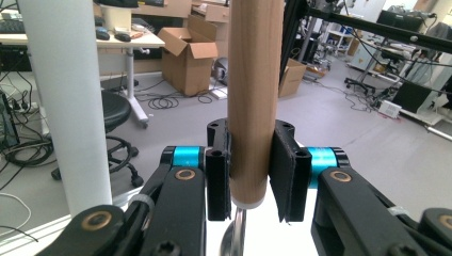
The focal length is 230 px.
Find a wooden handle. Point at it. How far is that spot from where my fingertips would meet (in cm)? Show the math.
Where the fingertips would meet: at (245, 143), depth: about 11.4 cm
Wooden handle: at (256, 14), depth: about 7.6 cm
Forward = object depth - fingertip depth = 7.6 - 11.4 = -3.8 cm
Right of the fingertips: about 0.0 cm
Down from the fingertips: about -4.5 cm
Straight-line distance = sqrt(forward^2 + right^2 + down^2) = sqrt((-3.8)^2 + 0.0^2 + (-4.5)^2) = 5.9 cm
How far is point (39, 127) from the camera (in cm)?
150.6
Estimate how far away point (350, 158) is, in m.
1.934
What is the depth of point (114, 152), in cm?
132.2
